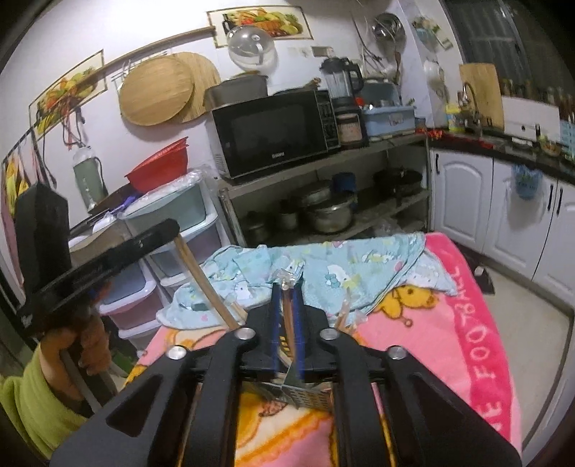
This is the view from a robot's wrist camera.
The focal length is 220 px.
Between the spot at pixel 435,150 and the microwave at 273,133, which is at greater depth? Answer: the spot at pixel 435,150
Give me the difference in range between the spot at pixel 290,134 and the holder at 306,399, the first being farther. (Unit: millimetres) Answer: around 498 millimeters
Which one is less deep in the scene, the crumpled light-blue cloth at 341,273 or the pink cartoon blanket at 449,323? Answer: the pink cartoon blanket
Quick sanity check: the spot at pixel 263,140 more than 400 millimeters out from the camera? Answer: yes
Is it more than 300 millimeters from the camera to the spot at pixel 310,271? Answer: yes
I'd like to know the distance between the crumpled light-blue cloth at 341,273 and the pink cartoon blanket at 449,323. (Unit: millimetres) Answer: around 273 millimeters
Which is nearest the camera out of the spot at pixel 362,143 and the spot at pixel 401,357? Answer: the spot at pixel 401,357
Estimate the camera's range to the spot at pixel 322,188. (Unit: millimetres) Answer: around 999 millimeters
